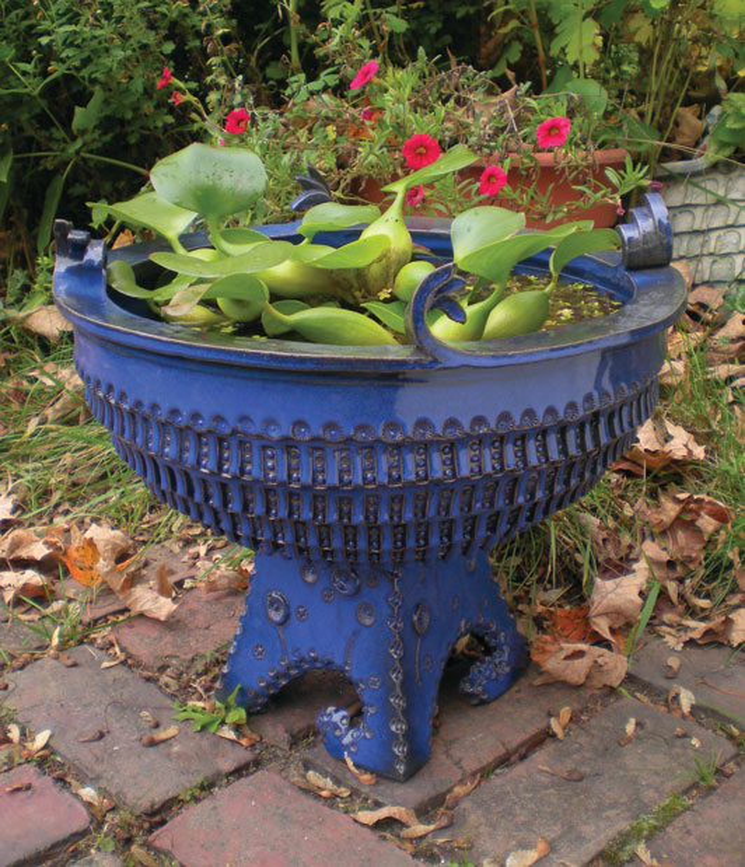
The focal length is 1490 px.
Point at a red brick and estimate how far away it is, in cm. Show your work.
Position in the image: (467, 741)
Endpoints: (343, 783), (598, 694)
Size in pixels = √((598 − 343)² + (783 − 694)²) = 270 px
Physical size ≈ 20.7 cm
Depth = focal length × physical size / size in pixels = 1490 × 20.7 / 270 = 114.2 cm
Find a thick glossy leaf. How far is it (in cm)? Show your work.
Position in the image: (227, 264)
Endpoints: (156, 264), (291, 252)
Size in pixels = √((291 − 156)² + (264 − 252)²) = 136 px
Physical size ≈ 8.5 cm
Depth = focal length × physical size / size in pixels = 1490 × 8.5 / 136 = 93.1 cm
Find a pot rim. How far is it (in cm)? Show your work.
Position in the image: (255, 352)
Endpoints: (59, 307), (675, 318)
Size in pixels = √((675 − 59)² + (318 − 307)²) = 616 px
Physical size ≈ 39.1 cm
Depth = focal length × physical size / size in pixels = 1490 × 39.1 / 616 = 94.6 cm
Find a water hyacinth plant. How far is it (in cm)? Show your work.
Position in the image: (324, 271)
Endpoints: (97, 207), (614, 245)
Size in pixels = √((614 − 97)² + (245 − 207)²) = 518 px
Physical size ≈ 34.4 cm
Depth = focal length × physical size / size in pixels = 1490 × 34.4 / 518 = 98.9 cm
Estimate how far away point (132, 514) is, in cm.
152.9
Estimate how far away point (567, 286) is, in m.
1.139
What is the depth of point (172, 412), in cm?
95.6
